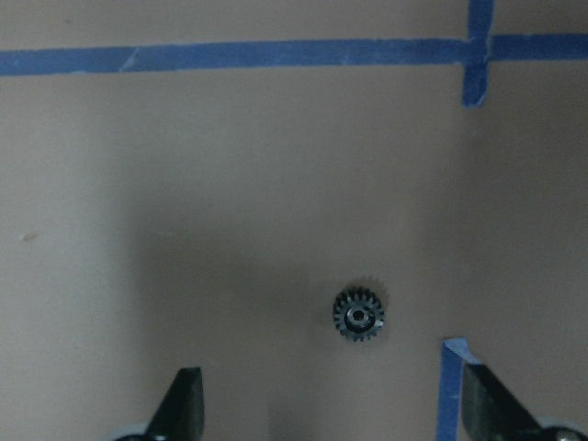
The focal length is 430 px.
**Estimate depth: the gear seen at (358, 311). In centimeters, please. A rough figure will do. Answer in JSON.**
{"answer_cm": 19}

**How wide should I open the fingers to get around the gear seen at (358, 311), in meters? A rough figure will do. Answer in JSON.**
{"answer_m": 0.02}

